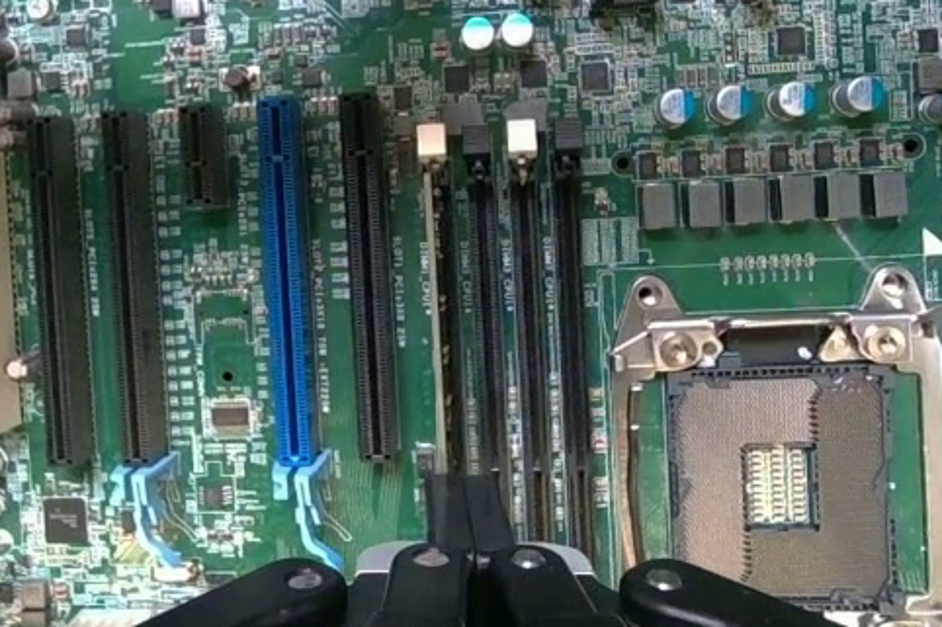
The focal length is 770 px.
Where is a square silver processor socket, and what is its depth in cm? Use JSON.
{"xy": [786, 446], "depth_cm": 18.3}
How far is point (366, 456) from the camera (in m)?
0.187
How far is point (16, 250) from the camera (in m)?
0.204
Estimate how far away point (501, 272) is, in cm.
18.9
